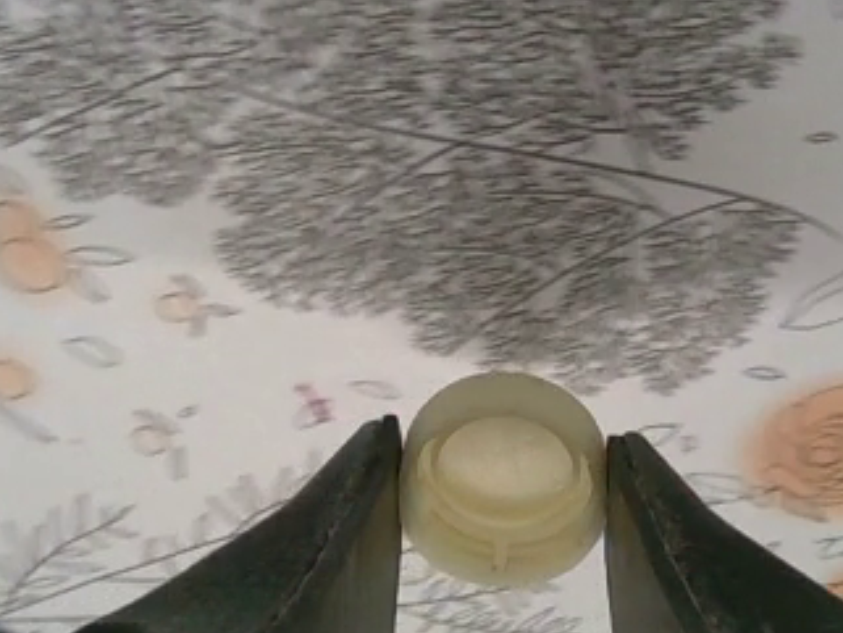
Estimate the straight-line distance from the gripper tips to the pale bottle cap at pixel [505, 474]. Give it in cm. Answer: Approximately 0.9 cm
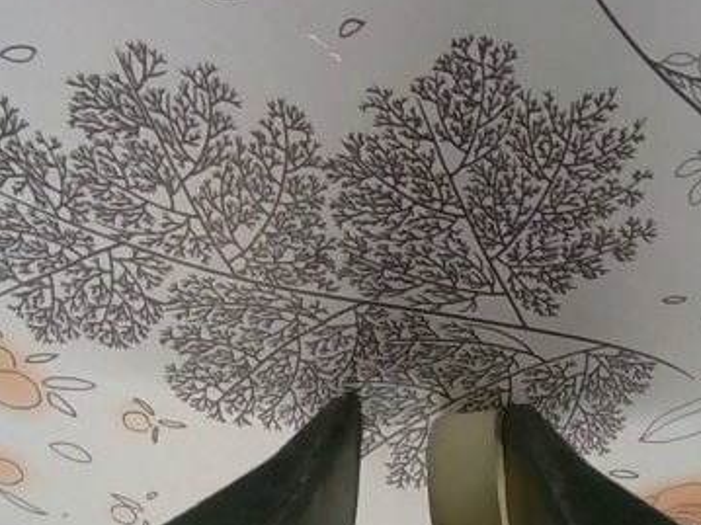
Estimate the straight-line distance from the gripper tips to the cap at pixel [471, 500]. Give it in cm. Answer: Approximately 2.1 cm
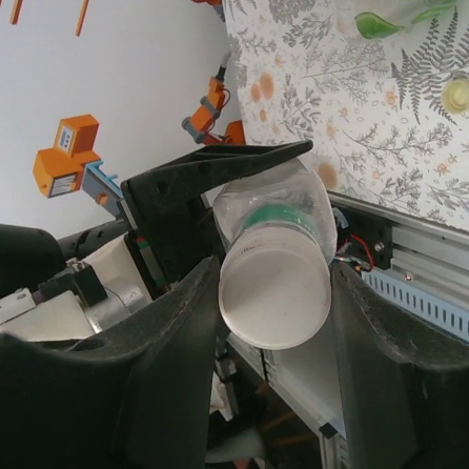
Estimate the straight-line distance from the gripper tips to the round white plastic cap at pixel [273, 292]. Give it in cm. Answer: Approximately 1.6 cm
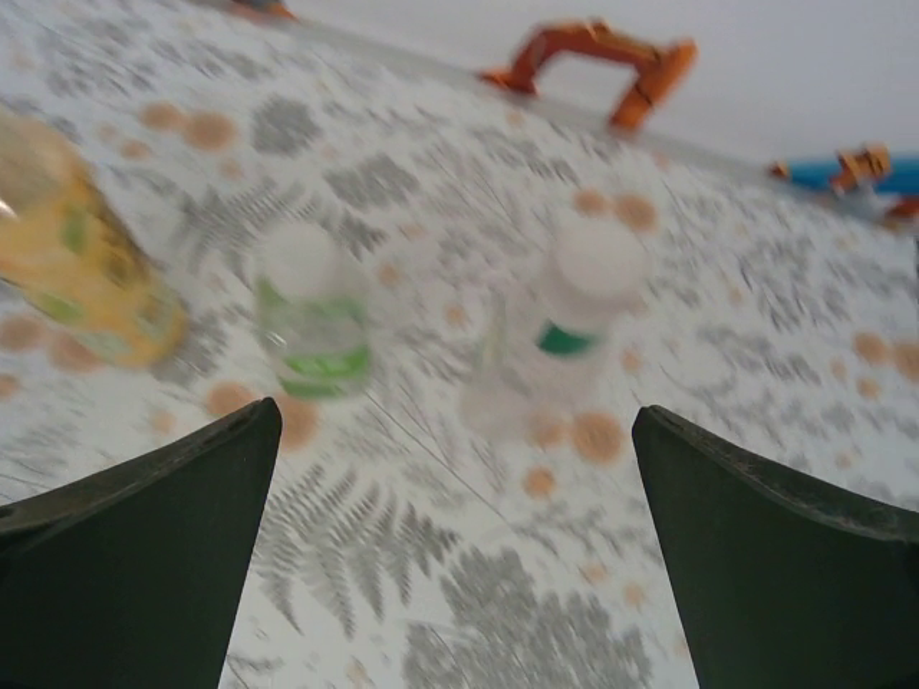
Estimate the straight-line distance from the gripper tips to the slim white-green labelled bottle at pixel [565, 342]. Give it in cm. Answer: Approximately 11.1 cm
